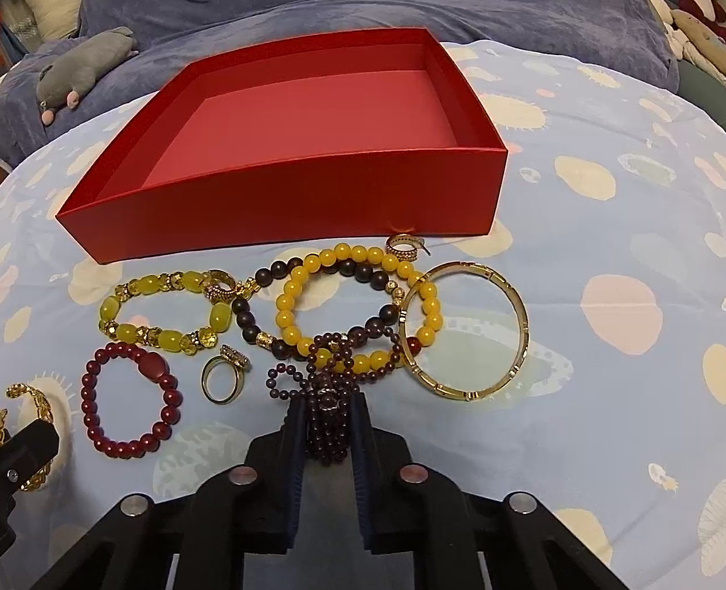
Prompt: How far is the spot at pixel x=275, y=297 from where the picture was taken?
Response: 15.8cm

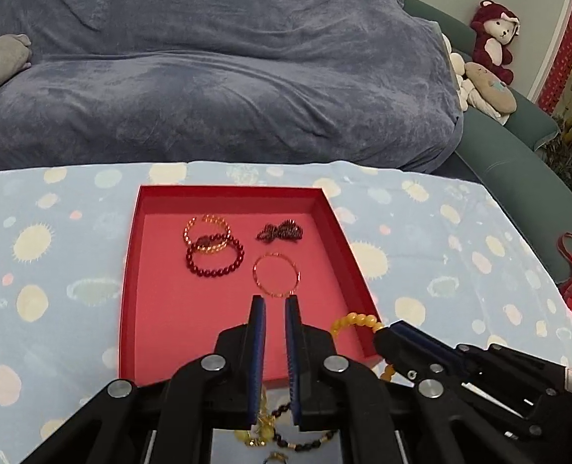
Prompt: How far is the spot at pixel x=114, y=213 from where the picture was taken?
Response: 36.6cm

